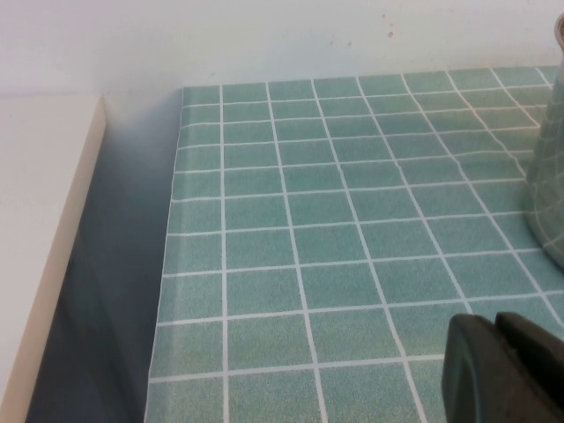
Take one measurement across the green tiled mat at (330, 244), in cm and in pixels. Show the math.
Actual span ≈ 26.1 cm
Opposite edges: (167, 245), (536, 244)
Apparent span = sqrt((536 - 167)^2 + (245 - 244)^2) = 369 px
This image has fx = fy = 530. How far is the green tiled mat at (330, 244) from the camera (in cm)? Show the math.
Distance from the camera = focal length * actual span / apparent span = 530 * 26.1 / 369 = 37.5 cm
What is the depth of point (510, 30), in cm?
58.7
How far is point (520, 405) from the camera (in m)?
0.076
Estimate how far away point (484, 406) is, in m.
0.077
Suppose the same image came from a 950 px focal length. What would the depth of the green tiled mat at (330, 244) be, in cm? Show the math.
Distance from the camera = focal length * actual span / apparent span = 950 * 26.1 / 369 = 67.2 cm
